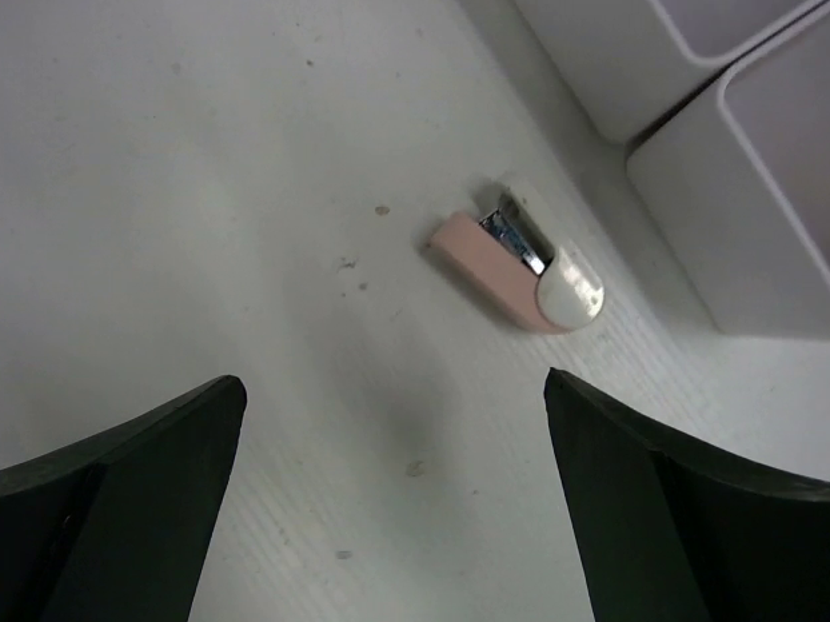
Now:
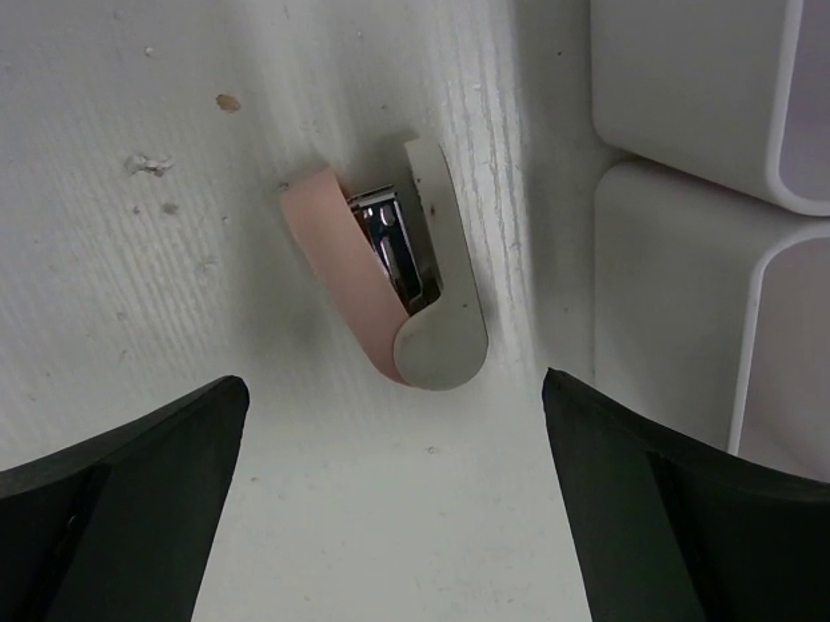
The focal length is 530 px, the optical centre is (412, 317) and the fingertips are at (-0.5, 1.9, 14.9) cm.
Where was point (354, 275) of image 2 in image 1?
[494, 261]
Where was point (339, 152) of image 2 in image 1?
[455, 207]
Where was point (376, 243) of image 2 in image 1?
[499, 239]
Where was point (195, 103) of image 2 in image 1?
[364, 217]
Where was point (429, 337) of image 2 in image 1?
[558, 284]
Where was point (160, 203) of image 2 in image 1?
[357, 285]
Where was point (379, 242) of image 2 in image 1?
[500, 238]
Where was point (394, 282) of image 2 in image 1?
[520, 259]
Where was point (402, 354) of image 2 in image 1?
[544, 303]
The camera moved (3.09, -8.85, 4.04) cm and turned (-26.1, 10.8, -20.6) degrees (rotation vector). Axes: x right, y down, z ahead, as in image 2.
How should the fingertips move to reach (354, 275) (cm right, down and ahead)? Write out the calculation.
Match in image 1: (494, 261)
Lens distortion: small
Corrected for the turn = (494, 261) rotated by (26.1, -10.8, 20.6) degrees = (463, 14)
Shift in y = 14 − 275 = -261 px
Pixels from centre = 14 − 317 = -303 px
Depth = (focal length × move down − pixels from centre × move ahead) / shift = (530 × (-8.85) − (-303) × 4.04) / (-261) = (-4690.5 − (-1224.12)) / (-261) = -3466.38 / (-261) = 13.3 cm
Right of the camera = (x − centre x) × depth / focal length = (354 − 412) × 13.3 / 530 = -1.5 cm
Down from the camera = (y − centre y) × depth / focal length = (275 − 317) × 13.3 / 530 = -1.1 cm
From the fingertips = (right, down, depth) − fingertips = (-1.5, -1.1, 13.3) − (-0.5, 1.9, 14.9) = (-1.0, -3.0, -1.6) cm
Would closing now pinch that exact spot? no
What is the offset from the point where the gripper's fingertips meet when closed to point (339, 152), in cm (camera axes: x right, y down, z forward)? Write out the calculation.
Match in image 1: (455, 207)
Lens distortion: small
Corrected for the turn = (455, 207) rotated by (26.1, -10.8, 20.6) degrees = (448, -77)
Shift in y = -77 − 152 = -229 px
Pixels from centre = -77 − 317 = -394 px
Depth = (focal length × move down − pixels from centre × move ahead) / shift = (530 × (-8.85) − (-394) × 4.04) / (-229) = (-4690.5 − (-1591.76)) / (-229) = -3098.74 / (-229) = 13.5 cm
Right of the camera = (x − centre x) × depth / focal length = (339 − 412) × 13.5 / 530 = -1.9 cm
Down from the camera = (y − centre y) × depth / focal length = (152 − 317) × 13.5 / 530 = -4.2 cm
From the fingertips = (right, down, depth) − fingertips = (-1.9, -4.2, 13.5) − (-0.5, 1.9, 14.9) = (-1.4, -6.1, -1.4) cm
Would closing now pinch that exact spot? no
